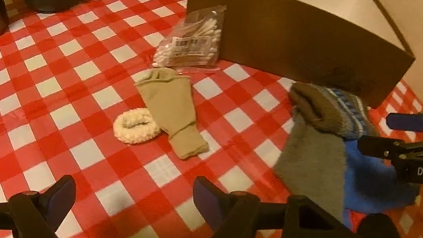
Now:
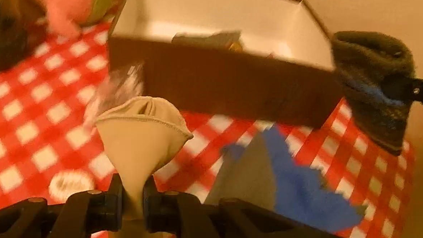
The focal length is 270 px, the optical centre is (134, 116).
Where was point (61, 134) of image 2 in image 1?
[126, 74]
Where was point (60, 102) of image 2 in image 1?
[124, 45]
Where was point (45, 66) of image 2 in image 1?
[108, 9]
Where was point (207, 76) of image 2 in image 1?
[285, 32]
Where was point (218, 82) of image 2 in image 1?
[295, 40]
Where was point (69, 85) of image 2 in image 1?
[134, 30]
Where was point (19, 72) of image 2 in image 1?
[78, 13]
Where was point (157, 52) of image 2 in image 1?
out of view
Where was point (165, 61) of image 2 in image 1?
[246, 10]
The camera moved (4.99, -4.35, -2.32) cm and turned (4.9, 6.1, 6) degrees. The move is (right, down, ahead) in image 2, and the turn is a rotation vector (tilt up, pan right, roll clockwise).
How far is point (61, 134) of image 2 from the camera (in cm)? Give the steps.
Same point in image 1: (126, 74)
Lens distortion: small
With the camera's turn undone = (126, 74) rotated by (-4.9, -6.1, -6) degrees = (94, 100)
Parallax in y = 100 - 134 = -34 px
Pixels from centre = 100 - 116 = -16 px
Depth = (focal length * move down - pixels from centre * move ahead) / parallax = (270 * (-4.35) - (-16) * (-2.32)) / (-34) = (-1174.5 - 37.12) / (-34) = -1211.62 / (-34) = 35.6 cm
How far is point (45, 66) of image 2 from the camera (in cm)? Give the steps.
Same point in image 1: (108, 9)
Lens distortion: too large to triangulate
Depth: about 44.7 cm
